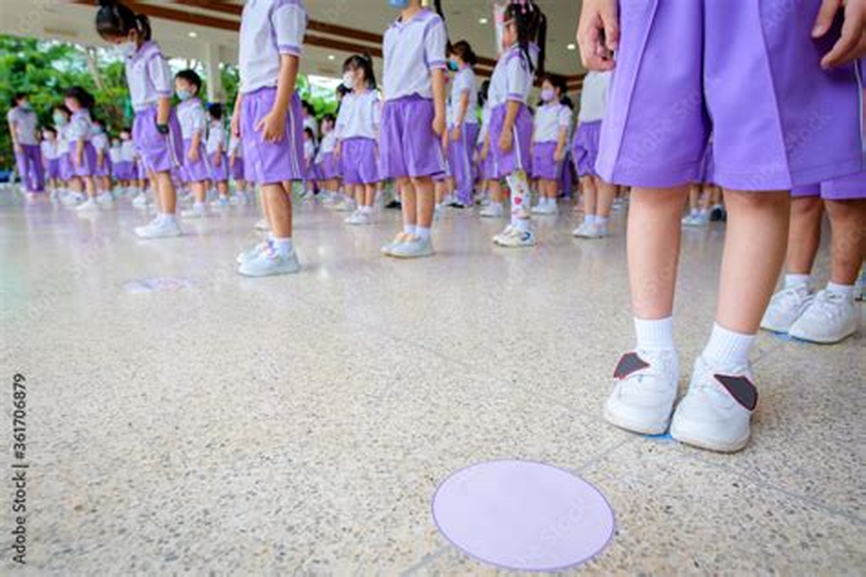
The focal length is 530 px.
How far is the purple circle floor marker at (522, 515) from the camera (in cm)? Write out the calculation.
Edges: (432, 516), (614, 516)
Physical size across the view ≈ 21.4 cm
Apparent size = 614 - 432 = 182 px
Distance from the camera = focal length * physical size / apparent size = 530 * 21.4 / 182 = 62.3 cm
